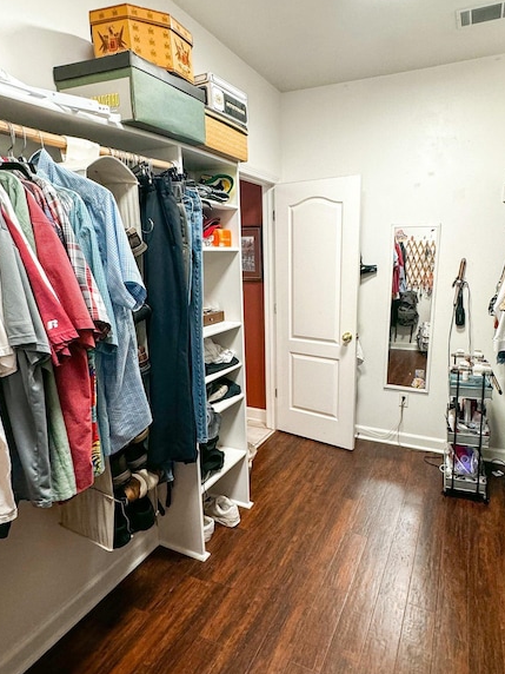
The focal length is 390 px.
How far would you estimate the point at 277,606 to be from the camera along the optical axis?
169 centimetres

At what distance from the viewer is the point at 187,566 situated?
1962 millimetres

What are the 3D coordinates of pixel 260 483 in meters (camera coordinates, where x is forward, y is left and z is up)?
(2.65, -0.08, -1.01)

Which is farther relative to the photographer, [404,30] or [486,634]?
[404,30]

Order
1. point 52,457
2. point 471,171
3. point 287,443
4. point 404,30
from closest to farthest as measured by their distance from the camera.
point 52,457, point 404,30, point 471,171, point 287,443

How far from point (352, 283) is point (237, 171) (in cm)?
120

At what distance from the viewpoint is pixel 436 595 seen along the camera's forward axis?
5.44 feet

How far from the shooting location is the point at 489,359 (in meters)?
2.68

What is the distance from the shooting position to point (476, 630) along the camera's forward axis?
1.48 metres

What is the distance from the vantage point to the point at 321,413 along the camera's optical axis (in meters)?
3.12

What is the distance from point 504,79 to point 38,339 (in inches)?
119

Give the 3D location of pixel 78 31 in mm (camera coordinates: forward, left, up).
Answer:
(1623, 676, 1211)

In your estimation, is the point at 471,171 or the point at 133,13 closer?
the point at 133,13

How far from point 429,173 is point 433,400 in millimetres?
1682

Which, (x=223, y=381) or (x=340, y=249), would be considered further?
(x=340, y=249)

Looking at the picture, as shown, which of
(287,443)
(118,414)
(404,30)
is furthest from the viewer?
(287,443)

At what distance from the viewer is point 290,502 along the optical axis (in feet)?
7.93

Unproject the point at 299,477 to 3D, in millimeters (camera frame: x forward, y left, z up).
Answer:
(2686, -350, -992)

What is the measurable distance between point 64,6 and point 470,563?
2.99 metres

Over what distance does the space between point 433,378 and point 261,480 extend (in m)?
1.51

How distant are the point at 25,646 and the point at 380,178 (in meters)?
3.23

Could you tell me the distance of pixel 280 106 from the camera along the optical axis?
10.1 feet

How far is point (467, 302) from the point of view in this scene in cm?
269
